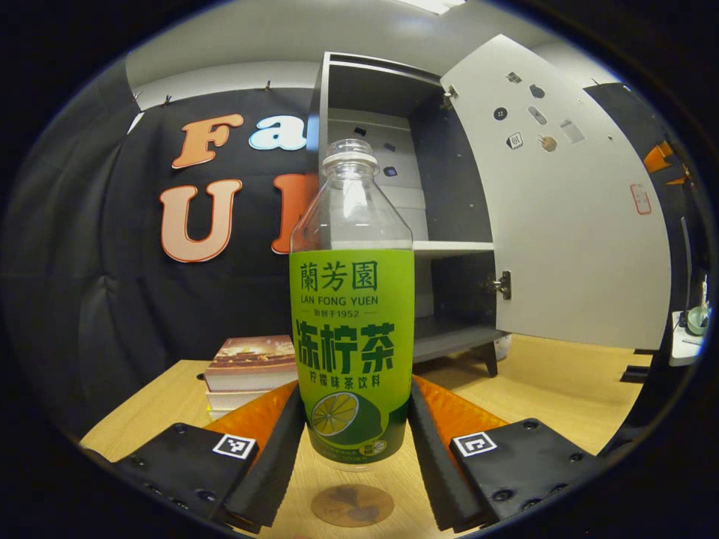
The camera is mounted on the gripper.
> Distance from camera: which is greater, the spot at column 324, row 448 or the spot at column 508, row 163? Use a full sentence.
Between the spot at column 324, row 448 and the spot at column 508, row 163, the object deeper in the scene is the spot at column 508, row 163.
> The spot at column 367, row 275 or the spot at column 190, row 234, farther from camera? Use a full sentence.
Of the two, the spot at column 367, row 275 and the spot at column 190, row 234, the farther is the spot at column 190, row 234.
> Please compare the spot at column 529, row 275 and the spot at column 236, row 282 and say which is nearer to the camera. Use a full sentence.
Between the spot at column 529, row 275 and the spot at column 236, row 282, the one closer to the camera is the spot at column 529, row 275.
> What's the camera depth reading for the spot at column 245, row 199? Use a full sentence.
From the viewpoint of this photo, the spot at column 245, row 199 is 72 centimetres away.
